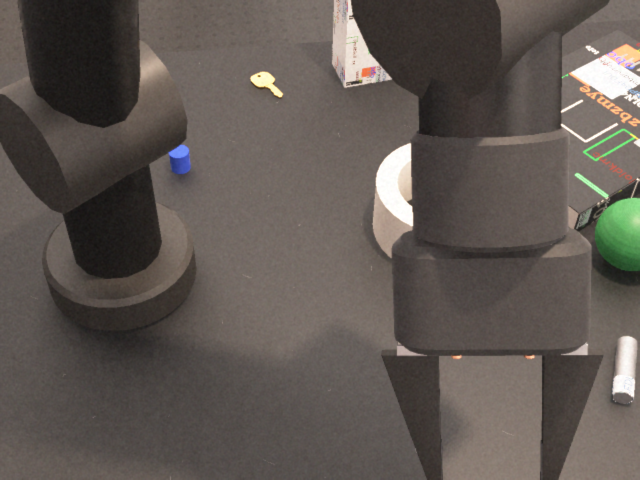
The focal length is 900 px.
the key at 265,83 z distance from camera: 0.865 m
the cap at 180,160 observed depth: 0.769 m
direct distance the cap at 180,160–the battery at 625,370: 0.395 m
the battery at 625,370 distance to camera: 0.630 m
